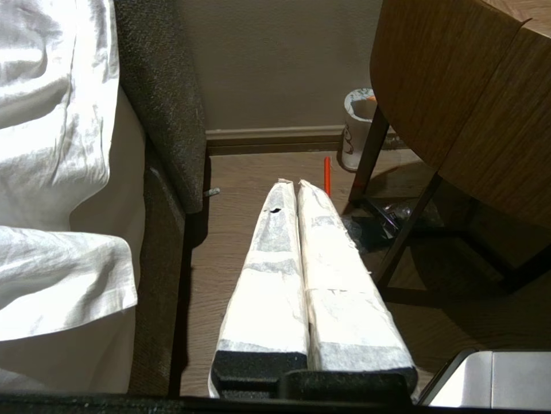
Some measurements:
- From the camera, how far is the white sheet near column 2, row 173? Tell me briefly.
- Estimated at 21.7cm.
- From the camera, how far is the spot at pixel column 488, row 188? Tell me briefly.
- Estimated at 35.1cm.
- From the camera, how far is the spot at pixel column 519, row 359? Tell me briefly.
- Estimated at 46.9cm.
